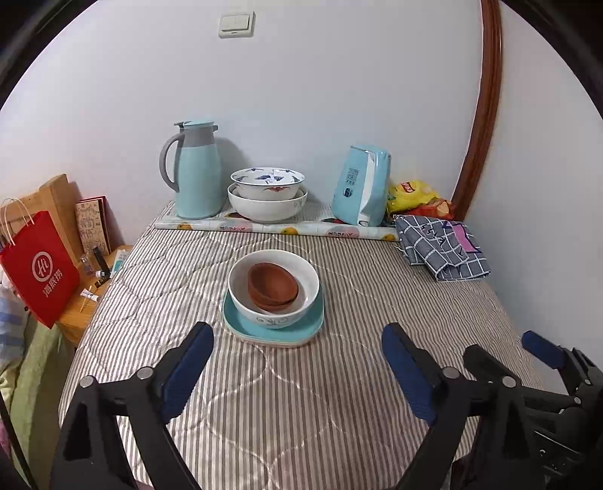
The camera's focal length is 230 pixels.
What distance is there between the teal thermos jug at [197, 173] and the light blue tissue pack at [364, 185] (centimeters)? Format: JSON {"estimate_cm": 38.8}
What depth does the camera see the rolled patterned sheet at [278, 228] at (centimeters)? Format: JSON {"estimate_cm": 50.8}
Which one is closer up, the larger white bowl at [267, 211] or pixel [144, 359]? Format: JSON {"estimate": "pixel [144, 359]"}
